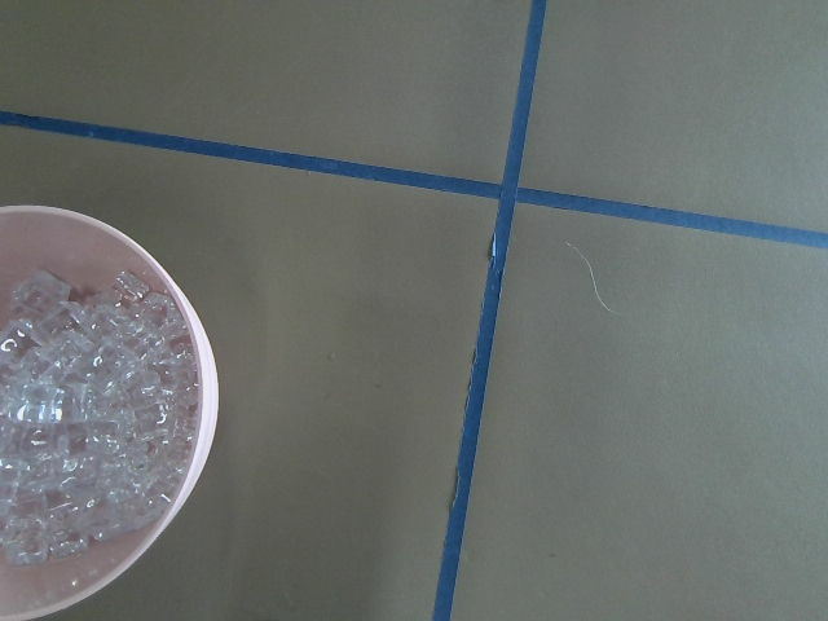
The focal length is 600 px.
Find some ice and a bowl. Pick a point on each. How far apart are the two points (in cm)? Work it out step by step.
Ice: pixel (98, 378), depth ≈ 34.2 cm
Bowl: pixel (70, 245), depth ≈ 33.5 cm
Offset in the image plane ≈ 7.6 cm
Depth offset = 34.2 - 33.5 = 0.7 cm
Total distance = sqrt(offset in the image plane^2 + depth offset^2) = sqrt(7.6^2 + 0.7^2) = 7.6 cm
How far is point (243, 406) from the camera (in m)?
0.382
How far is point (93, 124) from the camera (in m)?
0.414
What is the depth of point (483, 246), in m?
0.392
